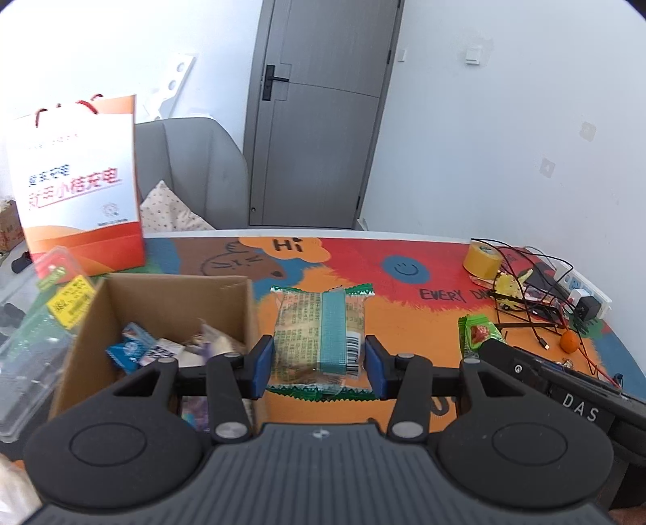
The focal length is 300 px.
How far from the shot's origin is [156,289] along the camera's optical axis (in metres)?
0.264

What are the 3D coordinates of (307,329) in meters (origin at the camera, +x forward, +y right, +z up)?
(0.139, -0.006, -0.027)

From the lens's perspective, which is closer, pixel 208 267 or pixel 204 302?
pixel 204 302

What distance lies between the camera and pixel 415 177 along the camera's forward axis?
1496 mm

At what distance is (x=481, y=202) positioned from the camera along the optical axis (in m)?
1.033

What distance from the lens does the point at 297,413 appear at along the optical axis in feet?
0.919

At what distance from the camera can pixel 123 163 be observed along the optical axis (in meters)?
0.327

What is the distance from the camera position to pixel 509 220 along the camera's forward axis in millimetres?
898

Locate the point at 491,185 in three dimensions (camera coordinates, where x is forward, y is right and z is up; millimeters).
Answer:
(968, 651, 320)

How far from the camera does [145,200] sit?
74.2 cm

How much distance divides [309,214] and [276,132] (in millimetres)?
648

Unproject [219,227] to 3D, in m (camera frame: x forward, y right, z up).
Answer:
(0.958, -0.331, 0.144)

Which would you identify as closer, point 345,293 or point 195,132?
point 345,293

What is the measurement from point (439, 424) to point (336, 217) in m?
2.026

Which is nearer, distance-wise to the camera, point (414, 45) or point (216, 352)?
point (216, 352)

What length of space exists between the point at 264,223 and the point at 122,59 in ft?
5.075

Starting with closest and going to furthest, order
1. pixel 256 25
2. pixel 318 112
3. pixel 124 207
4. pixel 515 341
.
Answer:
pixel 124 207
pixel 515 341
pixel 256 25
pixel 318 112

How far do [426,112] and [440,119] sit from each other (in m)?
0.136

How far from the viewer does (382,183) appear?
1871mm

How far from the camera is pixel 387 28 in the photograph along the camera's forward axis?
1.451 metres

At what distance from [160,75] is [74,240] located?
1.603 meters

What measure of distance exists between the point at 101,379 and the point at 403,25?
2.186 m

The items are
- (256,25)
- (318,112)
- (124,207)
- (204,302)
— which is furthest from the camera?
(318,112)
